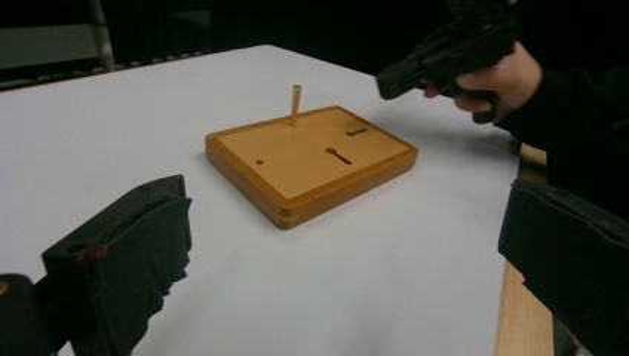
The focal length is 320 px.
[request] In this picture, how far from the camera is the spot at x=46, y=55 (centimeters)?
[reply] The range from the camera to the spot at x=46, y=55 is 140.2 cm.
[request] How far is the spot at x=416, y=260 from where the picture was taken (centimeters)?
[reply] In this image, the depth of the spot at x=416, y=260 is roughly 22.5 cm.
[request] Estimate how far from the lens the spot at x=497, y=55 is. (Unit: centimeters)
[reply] The distance from the camera to the spot at x=497, y=55 is 29.1 cm.
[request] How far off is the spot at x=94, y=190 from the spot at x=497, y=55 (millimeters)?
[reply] Taking depth into account, the spot at x=497, y=55 and the spot at x=94, y=190 are 356 mm apart.
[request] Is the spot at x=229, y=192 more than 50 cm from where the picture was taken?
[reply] nope
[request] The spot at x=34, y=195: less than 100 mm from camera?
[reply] nope
